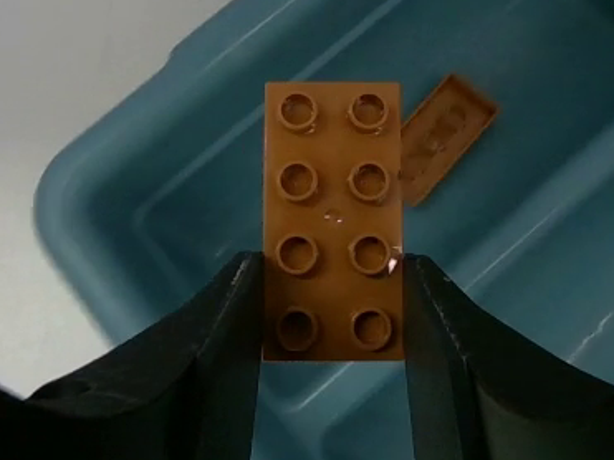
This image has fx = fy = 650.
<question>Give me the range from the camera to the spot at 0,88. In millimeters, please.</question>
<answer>355 mm</answer>
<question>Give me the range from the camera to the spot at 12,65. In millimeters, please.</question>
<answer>356 mm</answer>
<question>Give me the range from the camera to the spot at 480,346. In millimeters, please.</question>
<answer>91 mm</answer>
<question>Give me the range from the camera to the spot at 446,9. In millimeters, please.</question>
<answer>312 mm</answer>
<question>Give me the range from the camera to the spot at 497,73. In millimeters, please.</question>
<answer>317 mm</answer>
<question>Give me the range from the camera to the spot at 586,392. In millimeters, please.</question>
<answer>73 mm</answer>
